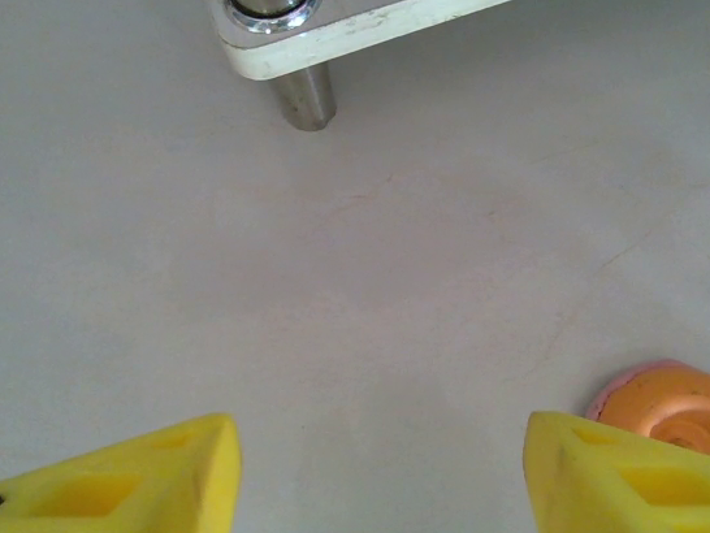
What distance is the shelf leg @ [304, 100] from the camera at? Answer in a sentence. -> The photo places the shelf leg @ [304, 100] at a depth of 19.4 centimeters.
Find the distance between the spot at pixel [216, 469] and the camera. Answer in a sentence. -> The depth of the spot at pixel [216, 469] is 8.5 centimeters.
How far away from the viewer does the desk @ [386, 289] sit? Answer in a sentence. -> Along the camera's viewing axis, the desk @ [386, 289] is 19.1 centimeters out.
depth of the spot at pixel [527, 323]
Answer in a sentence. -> Seen from the camera, the spot at pixel [527, 323] lies at a depth of 18.3 centimeters.
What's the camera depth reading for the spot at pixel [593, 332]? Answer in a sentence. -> The distance from the camera to the spot at pixel [593, 332] is 18.0 centimeters.
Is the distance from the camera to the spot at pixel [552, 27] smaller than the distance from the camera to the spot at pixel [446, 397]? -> Nope
